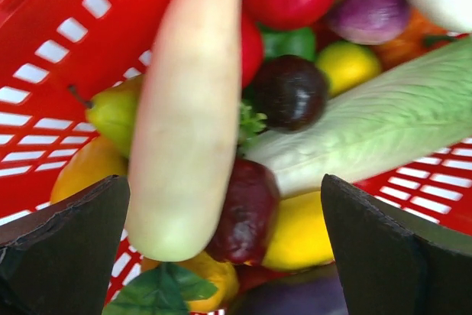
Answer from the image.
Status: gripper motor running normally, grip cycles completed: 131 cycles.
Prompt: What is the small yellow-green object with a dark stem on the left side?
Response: It looks like a pear.

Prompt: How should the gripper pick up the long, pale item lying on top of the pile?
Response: Close the fingers across its narrow width near the middle and lift slowly so it stays balanced and doesn't disturb the pile.

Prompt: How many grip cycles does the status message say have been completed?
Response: The status message says 131 cycles have been completed.

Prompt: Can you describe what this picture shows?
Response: A gripper with two dark fingers is above a red slotted basket filled with assorted fruits and vegetables, including a long white radish and a pale green leafy vegetable.

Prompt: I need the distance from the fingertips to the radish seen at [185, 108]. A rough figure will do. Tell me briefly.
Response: The gap is 6 cm.

